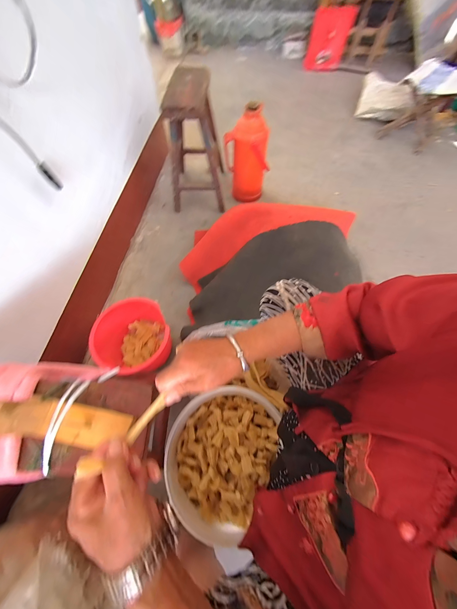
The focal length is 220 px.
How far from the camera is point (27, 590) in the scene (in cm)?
31.9

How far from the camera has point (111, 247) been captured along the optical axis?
102.6 cm

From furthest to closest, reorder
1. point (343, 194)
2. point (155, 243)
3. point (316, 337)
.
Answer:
point (343, 194) > point (155, 243) > point (316, 337)

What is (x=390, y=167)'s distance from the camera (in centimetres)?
130.3

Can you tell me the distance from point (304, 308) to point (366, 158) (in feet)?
5.11

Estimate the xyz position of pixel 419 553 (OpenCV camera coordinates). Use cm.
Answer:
(11.5, 15.0, 13.1)

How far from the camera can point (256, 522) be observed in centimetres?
35.2

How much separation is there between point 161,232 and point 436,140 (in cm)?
188.2

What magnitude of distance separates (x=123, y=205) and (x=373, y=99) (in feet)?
6.08

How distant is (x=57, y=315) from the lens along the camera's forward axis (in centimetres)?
73.4

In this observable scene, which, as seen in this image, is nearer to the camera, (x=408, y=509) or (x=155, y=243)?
(x=408, y=509)

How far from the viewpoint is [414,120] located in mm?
1386

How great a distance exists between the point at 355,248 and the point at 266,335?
95.7 cm

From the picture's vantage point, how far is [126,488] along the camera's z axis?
207 mm

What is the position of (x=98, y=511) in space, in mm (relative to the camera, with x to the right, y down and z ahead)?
(-124, 197, 207)

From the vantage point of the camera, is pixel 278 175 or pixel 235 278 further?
pixel 278 175

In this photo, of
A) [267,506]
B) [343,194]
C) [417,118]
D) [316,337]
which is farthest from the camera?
[417,118]

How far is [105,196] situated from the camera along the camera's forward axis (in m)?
0.86

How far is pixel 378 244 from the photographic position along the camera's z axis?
1.05m

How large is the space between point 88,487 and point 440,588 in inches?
10.59

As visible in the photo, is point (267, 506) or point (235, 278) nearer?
point (267, 506)

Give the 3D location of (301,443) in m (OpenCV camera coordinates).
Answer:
(0.105, 0.201, 0.314)

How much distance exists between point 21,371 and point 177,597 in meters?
0.40
